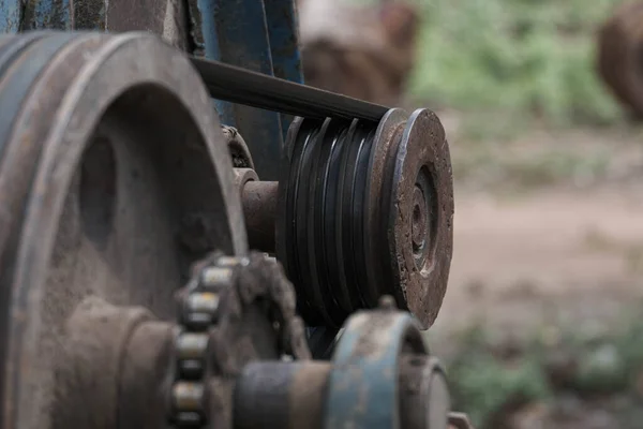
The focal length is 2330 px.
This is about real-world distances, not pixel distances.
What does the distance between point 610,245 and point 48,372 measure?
14786 mm

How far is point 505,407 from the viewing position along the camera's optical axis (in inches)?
467

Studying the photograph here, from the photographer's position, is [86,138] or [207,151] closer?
[86,138]

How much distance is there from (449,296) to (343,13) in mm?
7524

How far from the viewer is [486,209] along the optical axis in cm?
1983

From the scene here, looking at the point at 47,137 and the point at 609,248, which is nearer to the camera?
the point at 47,137

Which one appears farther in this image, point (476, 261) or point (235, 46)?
point (476, 261)

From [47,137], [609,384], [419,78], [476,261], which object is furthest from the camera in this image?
[419,78]

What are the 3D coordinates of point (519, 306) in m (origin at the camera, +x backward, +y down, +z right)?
(-14.64, 0.58, 1.24)

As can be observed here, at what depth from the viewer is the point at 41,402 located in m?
2.66

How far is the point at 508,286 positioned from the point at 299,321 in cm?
1231

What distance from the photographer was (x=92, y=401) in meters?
2.87

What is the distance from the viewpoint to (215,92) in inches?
150

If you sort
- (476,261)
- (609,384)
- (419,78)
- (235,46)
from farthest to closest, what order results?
(419,78), (476,261), (609,384), (235,46)

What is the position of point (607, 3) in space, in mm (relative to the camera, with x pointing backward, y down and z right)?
(-30553, -2764, 3749)

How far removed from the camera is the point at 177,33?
5.36 m

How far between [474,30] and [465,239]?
12.1 metres

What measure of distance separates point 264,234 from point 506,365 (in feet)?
27.3

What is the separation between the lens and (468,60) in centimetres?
2939

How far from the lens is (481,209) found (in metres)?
19.8

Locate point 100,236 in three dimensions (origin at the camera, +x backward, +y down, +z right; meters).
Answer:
(-3.20, 0.03, -0.30)

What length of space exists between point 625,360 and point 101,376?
9873 millimetres

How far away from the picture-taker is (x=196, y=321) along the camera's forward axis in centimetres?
271
